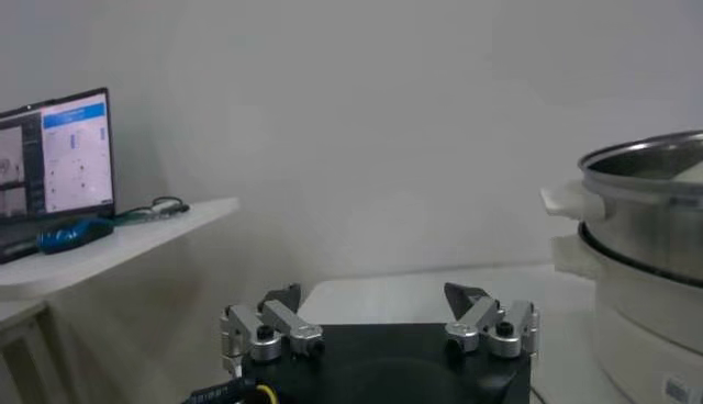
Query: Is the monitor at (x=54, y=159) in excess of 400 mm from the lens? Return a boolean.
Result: true
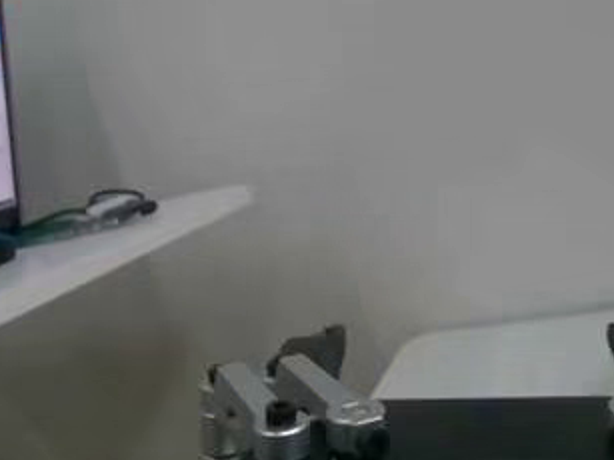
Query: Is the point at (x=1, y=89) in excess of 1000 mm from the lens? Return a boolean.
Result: false
